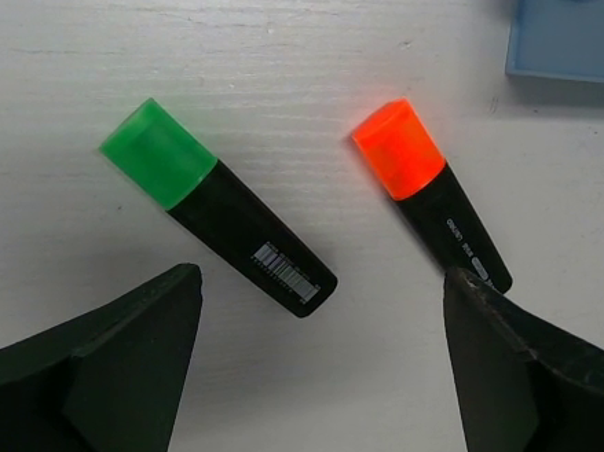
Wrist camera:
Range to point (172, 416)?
13.2cm.
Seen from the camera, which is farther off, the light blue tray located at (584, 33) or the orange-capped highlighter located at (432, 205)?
The orange-capped highlighter.
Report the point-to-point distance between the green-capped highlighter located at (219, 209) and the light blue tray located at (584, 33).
14.3cm.
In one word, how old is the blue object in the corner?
Unknown
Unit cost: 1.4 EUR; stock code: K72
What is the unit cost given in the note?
The unit cost is 1.4 EUR.
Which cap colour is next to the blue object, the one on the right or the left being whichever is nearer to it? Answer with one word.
Orange
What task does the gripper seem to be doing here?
Picking up highlighters
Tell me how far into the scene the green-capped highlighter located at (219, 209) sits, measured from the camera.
20.1cm.
